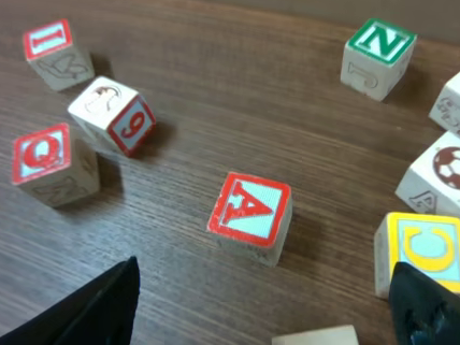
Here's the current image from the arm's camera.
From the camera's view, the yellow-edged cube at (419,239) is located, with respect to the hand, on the right.
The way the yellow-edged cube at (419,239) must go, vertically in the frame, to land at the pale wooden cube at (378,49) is up.
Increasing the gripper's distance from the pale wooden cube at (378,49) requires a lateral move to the left.
